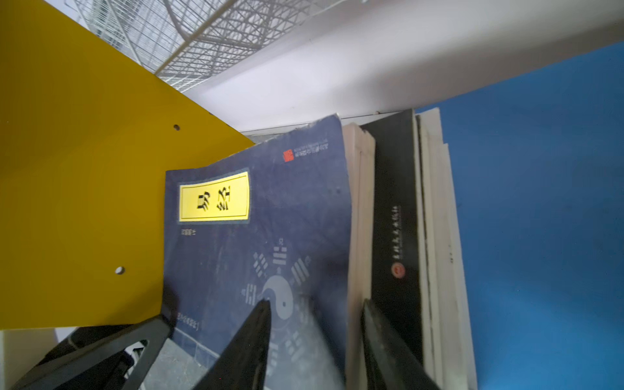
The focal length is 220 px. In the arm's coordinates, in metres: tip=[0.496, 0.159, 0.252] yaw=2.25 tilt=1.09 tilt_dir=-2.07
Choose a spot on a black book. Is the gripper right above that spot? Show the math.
Black book: pixel (395, 220)
Where the gripper would land: (318, 313)
Offset right in the picture ~ 0.035 m
Offset up in the picture ~ 0.039 m
Picture right, in the arm's axes = (cos(yaw), sin(yaw)) = (cos(2.25), sin(2.25)) = (-0.628, 0.778)
Picture up, in the arm's axes = (-sin(yaw), cos(yaw)) = (-0.778, -0.628)
Move = offset right * picture right + offset up * picture up = 0.035 * (-0.628, 0.778) + 0.039 * (-0.778, -0.628) = (-0.052, 0.003) m
Target = tip + move = (0.496, 0.159) + (-0.052, 0.003) = (0.444, 0.162) m
Length of the move = sqrt((-0.052)**2 + 0.003**2) = 0.052 m
Lined up (within 0.02 m)? 0.052 >= 0.02, so no
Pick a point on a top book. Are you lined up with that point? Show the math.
Top book: pixel (270, 220)
Where the gripper would land: (318, 313)
Offset right in the picture ~ -0.029 m
Offset up in the picture ~ 0.045 m
Picture right, in the arm's axes = (cos(yaw), sin(yaw)) = (cos(2.25), sin(2.25)) = (-0.628, 0.778)
Picture up, in the arm's axes = (-sin(yaw), cos(yaw)) = (-0.778, -0.628)
Move = offset right * picture right + offset up * picture up = -0.029 * (-0.628, 0.778) + 0.045 * (-0.778, -0.628) = (-0.017, -0.051) m
Target = tip + move = (0.496, 0.159) + (-0.017, -0.051) = (0.479, 0.108) m
Length of the move = sqrt((-0.017)**2 + (-0.051)**2) = 0.054 m
Lined up (within 0.02 m)? 0.054 >= 0.02, so no
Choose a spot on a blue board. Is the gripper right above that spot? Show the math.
Blue board: pixel (540, 169)
Where the gripper would land: (318, 313)
Offset right in the picture ~ 0.110 m
Offset up in the picture ~ 0.074 m
Picture right, in the arm's axes = (cos(yaw), sin(yaw)) = (cos(2.25), sin(2.25)) = (-0.628, 0.778)
Picture up, in the arm's axes = (-sin(yaw), cos(yaw)) = (-0.778, -0.628)
Move = offset right * picture right + offset up * picture up = 0.110 * (-0.628, 0.778) + 0.074 * (-0.778, -0.628) = (-0.127, 0.039) m
Target = tip + move = (0.496, 0.159) + (-0.127, 0.039) = (0.369, 0.198) m
Length of the move = sqrt((-0.127)**2 + 0.039**2) = 0.133 m
Lined up (within 0.02 m)? 0.133 >= 0.02, so no
